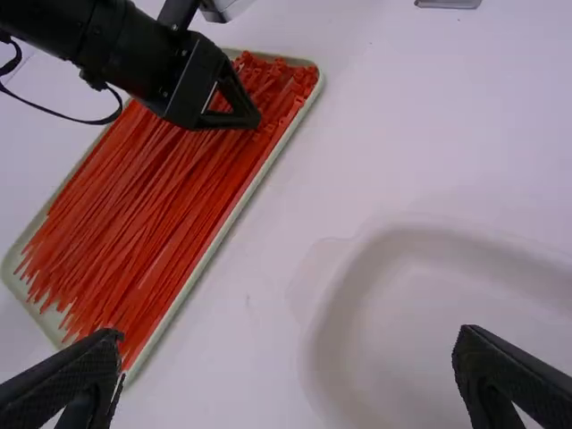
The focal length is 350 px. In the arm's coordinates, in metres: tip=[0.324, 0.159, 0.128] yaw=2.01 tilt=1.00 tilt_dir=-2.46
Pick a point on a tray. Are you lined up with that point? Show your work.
Tray: at (48, 321)
Spot straight below the gripper: (378, 383)
Gap right in the image ≈ -0.326 m
Gap up in the image ≈ 0.067 m
Image right, in the arm's axes = (cos(yaw), sin(yaw)) = (cos(2.01), sin(2.01)) = (-0.425, 0.905)
Image up, in the arm's axes = (-sin(yaw), cos(yaw)) = (-0.905, -0.425)
Move = gap right × image right + gap up × image up = -0.326 × (-0.425, 0.905) + 0.067 × (-0.905, -0.425) = (0.078, -0.324) m
Goal = tip + move = (0.324, 0.159) + (0.078, -0.324) = (0.402, -0.165) m
Distance to move = √(0.078² + (-0.324)²) = 0.333 m
Lined up (within 0.02 m)? 0.333 ≥ 0.02, so no
